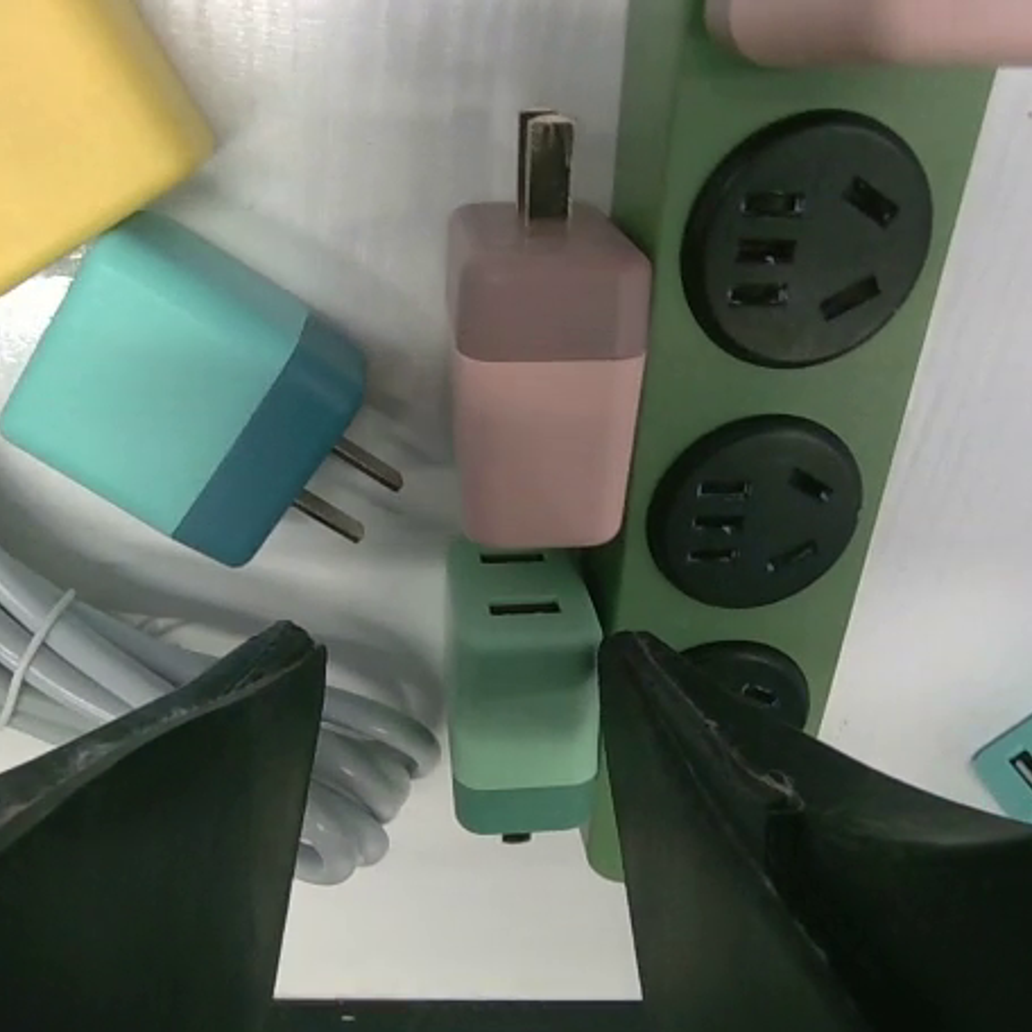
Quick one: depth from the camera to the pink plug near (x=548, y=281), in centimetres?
Depth: 11.8 centimetres.

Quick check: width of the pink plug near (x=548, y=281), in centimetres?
The pink plug near (x=548, y=281): about 2.7 centimetres.

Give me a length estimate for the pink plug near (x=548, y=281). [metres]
Around 0.064 metres long.

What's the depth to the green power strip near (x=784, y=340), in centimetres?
Approximately 13.6 centimetres.

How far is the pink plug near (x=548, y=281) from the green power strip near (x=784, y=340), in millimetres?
Roughly 42 millimetres in a straight line.

